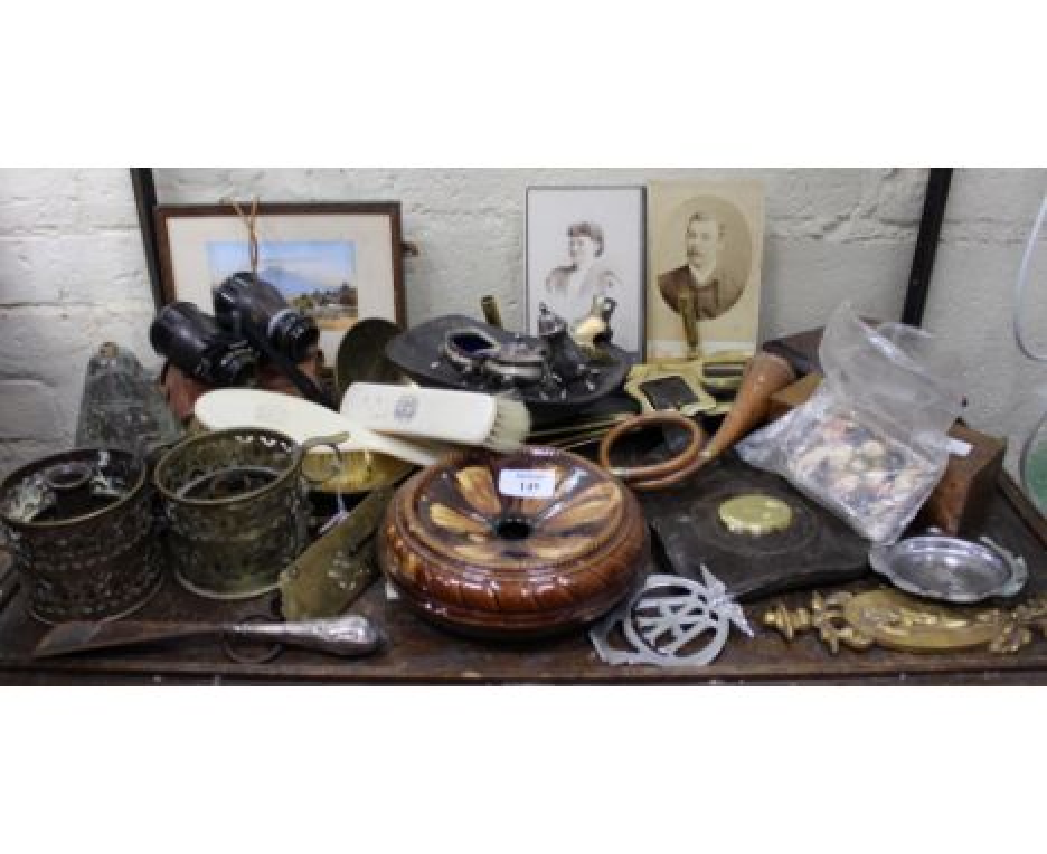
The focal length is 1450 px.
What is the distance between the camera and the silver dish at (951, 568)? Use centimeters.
104.2 cm
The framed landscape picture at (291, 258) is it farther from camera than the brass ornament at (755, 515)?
yes
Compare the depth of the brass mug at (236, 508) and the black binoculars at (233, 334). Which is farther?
the black binoculars
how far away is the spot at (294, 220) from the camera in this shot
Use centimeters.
127.1 cm
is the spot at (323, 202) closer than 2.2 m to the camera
yes
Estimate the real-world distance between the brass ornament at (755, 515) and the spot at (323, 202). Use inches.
19.0 in
